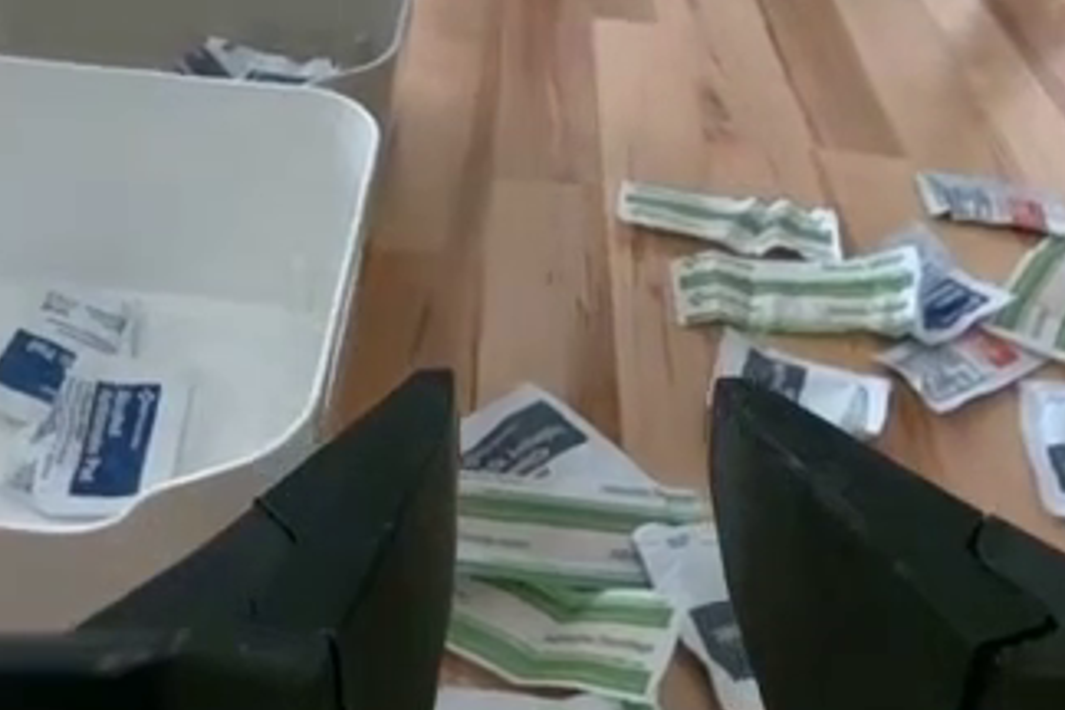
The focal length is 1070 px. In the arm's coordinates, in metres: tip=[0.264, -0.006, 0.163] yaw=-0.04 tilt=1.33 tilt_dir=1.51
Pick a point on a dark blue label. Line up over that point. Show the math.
Dark blue label: pixel (126, 399)
Where the gripper would land: below the picture
Error right in the picture ≈ -0.104 m
Error up in the picture ≈ 0.143 m
Picture right, in the arm's axes = (cos(yaw), sin(yaw)) = (cos(-0.04), sin(-0.04)) = (0.999, -0.040)
Picture up, in the arm's axes = (-sin(yaw), cos(yaw)) = (0.040, 0.999)
Move = error right × picture right + error up × picture up = -0.104 × (0.999, -0.040) + 0.143 × (0.040, 0.999) = (-0.098, 0.147) m
Target = tip + move = (0.264, -0.006) + (-0.098, 0.147) = (0.166, 0.141) m
Length of the move = √((-0.098)² + 0.147²) = 0.177 m
Lined up already (within 0.02 m)? 0.177 ≥ 0.02, so no
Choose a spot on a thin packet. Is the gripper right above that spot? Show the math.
Thin packet: pixel (968, 198)
Where the gripper would land: below the picture
Error right in the picture ≈ 0.190 m
Error up in the picture ≈ 0.289 m
Picture right, in the arm's axes = (cos(yaw), sin(yaw)) = (cos(-0.04), sin(-0.04)) = (0.999, -0.040)
Picture up, in the arm's axes = (-sin(yaw), cos(yaw)) = (0.040, 0.999)
Move = error right × picture right + error up × picture up = 0.190 × (0.999, -0.040) + 0.289 × (0.040, 0.999) = (0.201, 0.281) m
Target = tip + move = (0.264, -0.006) + (0.201, 0.281) = (0.465, 0.275) m
Length of the move = √(0.201² + 0.281²) = 0.345 m
Lined up (within 0.02 m)? 0.345 ≥ 0.02, so no
